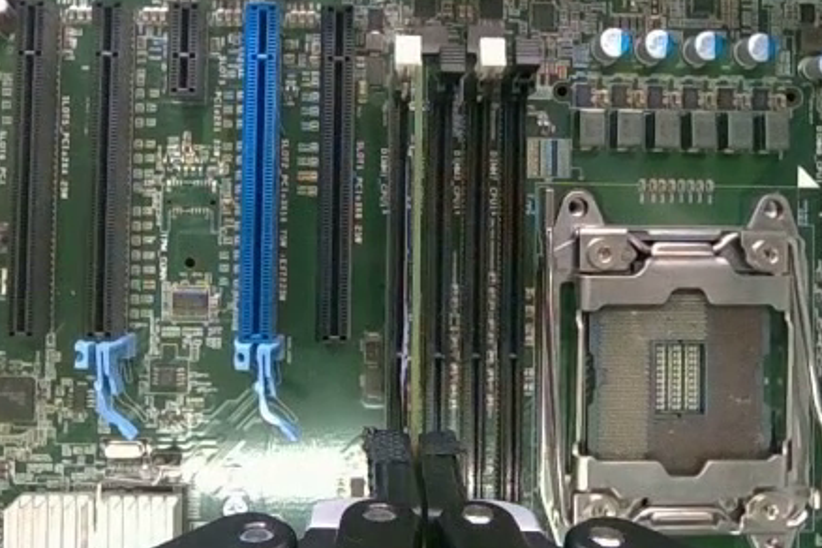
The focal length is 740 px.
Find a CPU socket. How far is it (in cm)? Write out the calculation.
Position in the image: (684, 419)
Edges: (540, 372), (818, 380)
Span in pixels = √((818 − 540)² + (380 − 372)²) = 278 px
Real span ≈ 7.7 cm
Depth = focal length × real span ÷ span in pixels = 740 × 7.7 ÷ 278 = 20.5 cm
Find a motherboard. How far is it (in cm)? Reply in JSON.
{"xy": [267, 166], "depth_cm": 19.8}
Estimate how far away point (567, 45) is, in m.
0.208
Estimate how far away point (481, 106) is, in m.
0.203
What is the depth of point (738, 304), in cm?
20.3
